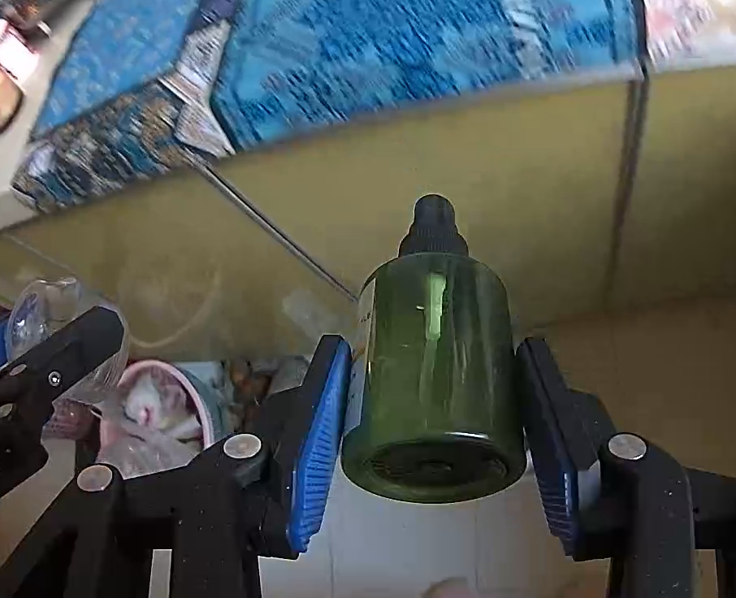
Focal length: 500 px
distance camera the spot at column 530, row 409
Measure in cm. Answer in JSON.
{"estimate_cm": 9.8}
Which one is farther, camera-wise: the spot at column 305, row 62 or the spot at column 438, row 579? Answer in JSON.
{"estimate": "spot at column 438, row 579"}
How far away does the spot at column 15, row 141 sit from the point where this was shot (cm)? Answer in JSON.
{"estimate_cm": 39.3}
